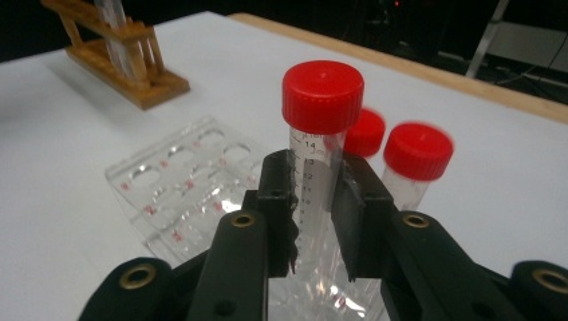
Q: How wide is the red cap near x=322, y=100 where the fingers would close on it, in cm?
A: 1.7 centimeters.
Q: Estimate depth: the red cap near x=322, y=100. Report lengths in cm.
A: 5.8 centimeters.
